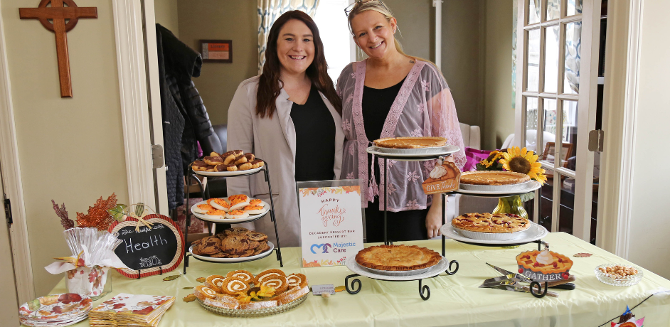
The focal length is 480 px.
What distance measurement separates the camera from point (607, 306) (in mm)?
1249

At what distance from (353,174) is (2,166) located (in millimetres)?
1325

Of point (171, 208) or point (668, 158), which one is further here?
point (171, 208)

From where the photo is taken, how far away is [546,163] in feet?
9.00

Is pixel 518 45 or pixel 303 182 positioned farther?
pixel 518 45

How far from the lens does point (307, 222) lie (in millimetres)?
1520

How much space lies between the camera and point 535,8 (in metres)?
2.88

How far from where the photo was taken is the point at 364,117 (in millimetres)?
1879

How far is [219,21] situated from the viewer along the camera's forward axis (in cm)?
570

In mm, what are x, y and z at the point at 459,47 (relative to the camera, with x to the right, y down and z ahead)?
(1468, -1359, 5652)

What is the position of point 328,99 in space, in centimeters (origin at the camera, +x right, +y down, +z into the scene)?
(-2, -26, 196)

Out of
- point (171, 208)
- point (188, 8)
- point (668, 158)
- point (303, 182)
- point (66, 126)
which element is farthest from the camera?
point (188, 8)

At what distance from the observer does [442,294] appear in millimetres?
1290

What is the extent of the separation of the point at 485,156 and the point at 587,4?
1.64 metres

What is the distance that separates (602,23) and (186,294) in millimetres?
2163

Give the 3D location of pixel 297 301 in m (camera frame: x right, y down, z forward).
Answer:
(-0.10, 0.35, 1.23)

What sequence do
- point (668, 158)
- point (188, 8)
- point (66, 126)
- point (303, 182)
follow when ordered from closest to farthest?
point (303, 182)
point (66, 126)
point (668, 158)
point (188, 8)

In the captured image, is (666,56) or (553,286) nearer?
(553,286)

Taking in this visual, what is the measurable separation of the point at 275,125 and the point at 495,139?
160 inches

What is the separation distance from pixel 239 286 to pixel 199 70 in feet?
6.42

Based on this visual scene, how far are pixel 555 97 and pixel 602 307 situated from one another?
1.65 metres

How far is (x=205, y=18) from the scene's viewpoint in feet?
18.6

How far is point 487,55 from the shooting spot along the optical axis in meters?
5.50
